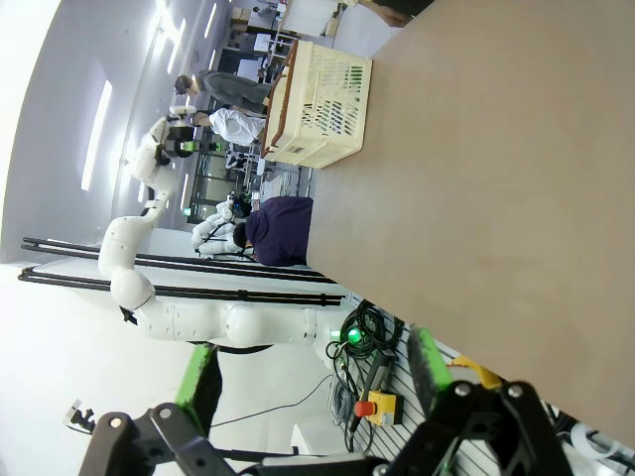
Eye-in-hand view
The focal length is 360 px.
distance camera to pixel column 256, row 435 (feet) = 4.2
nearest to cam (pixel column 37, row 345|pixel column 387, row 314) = pixel column 387, row 314
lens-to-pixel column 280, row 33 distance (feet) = 15.5
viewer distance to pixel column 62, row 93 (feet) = 6.2
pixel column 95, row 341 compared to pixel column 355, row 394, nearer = pixel column 355, row 394
